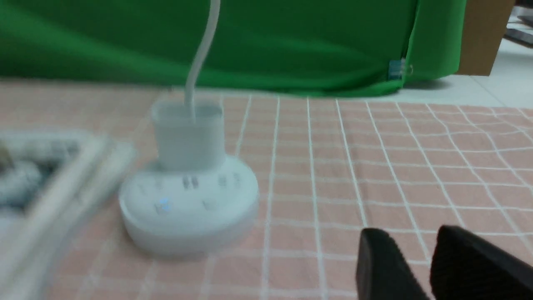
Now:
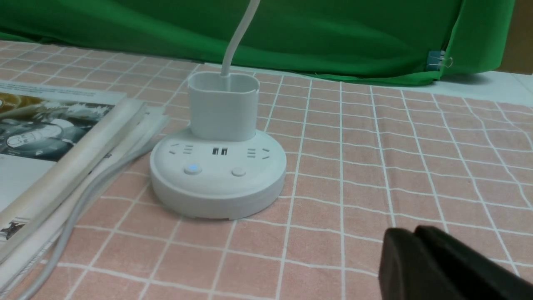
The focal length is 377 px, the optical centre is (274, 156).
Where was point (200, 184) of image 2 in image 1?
[173, 221]
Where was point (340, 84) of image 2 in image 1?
[307, 100]
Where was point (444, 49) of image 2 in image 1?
[404, 57]
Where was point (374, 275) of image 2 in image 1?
[353, 294]
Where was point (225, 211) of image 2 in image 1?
[201, 246]
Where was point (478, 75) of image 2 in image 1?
[438, 80]
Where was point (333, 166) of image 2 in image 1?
[305, 184]
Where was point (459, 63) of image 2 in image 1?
[419, 70]
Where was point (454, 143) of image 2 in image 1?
[420, 150]
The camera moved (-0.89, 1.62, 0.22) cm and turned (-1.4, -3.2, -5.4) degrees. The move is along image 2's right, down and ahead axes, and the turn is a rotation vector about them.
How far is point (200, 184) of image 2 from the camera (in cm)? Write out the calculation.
In image 1: (173, 221)
Lens distortion: small
Corrected for the turn = (173, 221) rotated by (1.4, 3.2, 5.4) degrees = (190, 202)
Disparity in y = 202 − 184 = 18 px
Pixels from centre = 202 − 156 = 46 px
Depth = (focal length × move down − pixels from centre × move ahead) ÷ disparity = (377 × 1.62 − 46 × 0.22) ÷ 18 = (610.74 − 10.12) ÷ 18 = 600.62 ÷ 18 = 33.4 cm
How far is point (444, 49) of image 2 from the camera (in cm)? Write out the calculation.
In image 1: (404, 57)
Lens distortion: small
Corrected for the turn = (404, 57) rotated by (1.4, 3.2, 5.4) degrees = (438, 59)
Disparity in y = 59 − 49 = 10 px
Pixels from centre = 59 − 156 = -97 px
Depth = (focal length × move down − pixels from centre × move ahead) ÷ disparity = (377 × 1.62 − (-97) × 0.22) ÷ 10 = (610.74 − (-21.34)) ÷ 10 = 632.08 ÷ 10 = 63.2 cm
